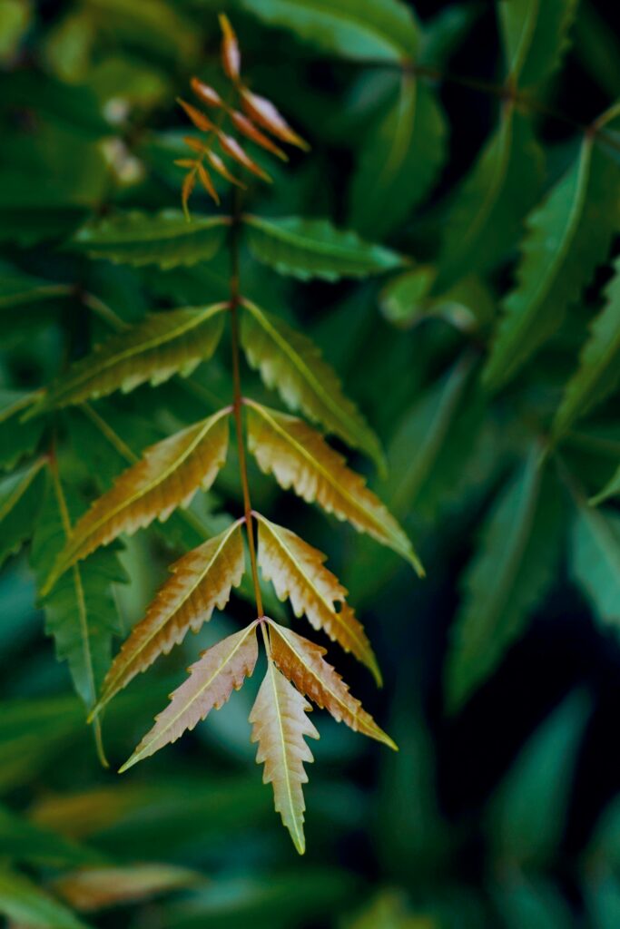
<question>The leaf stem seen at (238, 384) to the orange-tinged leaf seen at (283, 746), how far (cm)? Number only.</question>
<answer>9.7</answer>
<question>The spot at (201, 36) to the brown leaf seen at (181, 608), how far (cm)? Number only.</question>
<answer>28.0</answer>
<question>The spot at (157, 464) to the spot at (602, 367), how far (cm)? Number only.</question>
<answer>12.5</answer>
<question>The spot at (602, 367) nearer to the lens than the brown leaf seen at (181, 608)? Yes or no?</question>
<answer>No</answer>
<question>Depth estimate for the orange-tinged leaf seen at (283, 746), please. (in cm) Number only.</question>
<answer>26.8</answer>
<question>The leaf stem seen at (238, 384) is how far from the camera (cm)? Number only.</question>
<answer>31.8</answer>
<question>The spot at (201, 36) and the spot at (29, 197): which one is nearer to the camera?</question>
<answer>spot at (29, 197)</answer>
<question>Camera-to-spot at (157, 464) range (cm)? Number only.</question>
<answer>29.9</answer>
